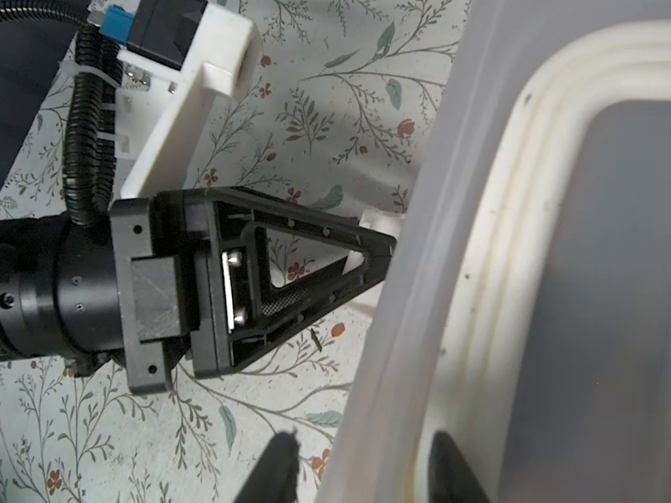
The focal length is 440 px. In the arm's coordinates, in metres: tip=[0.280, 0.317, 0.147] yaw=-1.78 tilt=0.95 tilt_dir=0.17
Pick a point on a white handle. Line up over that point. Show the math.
White handle: pixel (539, 165)
Going straight down, the gripper lands at: (383, 452)
Error right in the image ≈ 0.046 m
Error up in the image ≈ 0.055 m
Image right, in the arm's axes = (cos(yaw), sin(yaw)) = (cos(-1.78), sin(-1.78)) = (-0.208, -0.978)
Image up, in the arm's axes = (-sin(yaw), cos(yaw)) = (0.978, -0.208)
Move = error right × image right + error up × image up = 0.046 × (-0.208, -0.978) + 0.055 × (0.978, -0.208) = (0.044, -0.056) m
New position = tip + move = (0.280, 0.317) + (0.044, -0.056) = (0.324, 0.261) m
Length of the move = √(0.044² + (-0.056)²) = 0.071 m
Already lined up (within 0.02 m)? 0.071 ≥ 0.02, so no
